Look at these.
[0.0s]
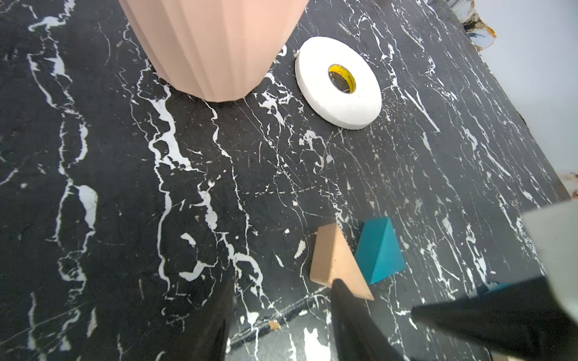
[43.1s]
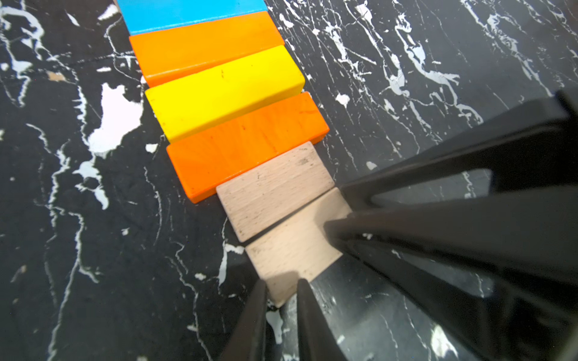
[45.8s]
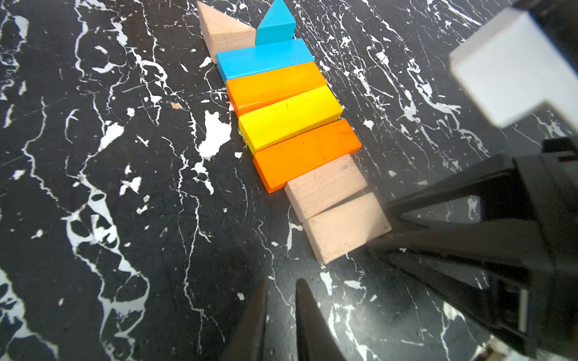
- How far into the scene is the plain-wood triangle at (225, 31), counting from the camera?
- 170 mm.
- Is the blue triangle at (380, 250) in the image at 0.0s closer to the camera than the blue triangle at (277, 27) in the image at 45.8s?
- Yes.
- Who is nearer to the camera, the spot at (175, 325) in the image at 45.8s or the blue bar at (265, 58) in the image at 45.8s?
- The spot at (175, 325) in the image at 45.8s.
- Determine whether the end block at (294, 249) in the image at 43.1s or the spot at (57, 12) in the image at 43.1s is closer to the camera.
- The end block at (294, 249) in the image at 43.1s.
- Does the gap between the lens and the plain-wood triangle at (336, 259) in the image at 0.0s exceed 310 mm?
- No.
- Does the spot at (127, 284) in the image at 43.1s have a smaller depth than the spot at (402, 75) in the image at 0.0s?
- Yes.
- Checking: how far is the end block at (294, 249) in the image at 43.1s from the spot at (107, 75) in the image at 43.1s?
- 143 mm.
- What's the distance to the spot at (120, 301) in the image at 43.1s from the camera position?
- 92 mm.
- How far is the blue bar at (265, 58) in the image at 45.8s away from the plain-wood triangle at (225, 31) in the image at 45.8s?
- 39 mm.
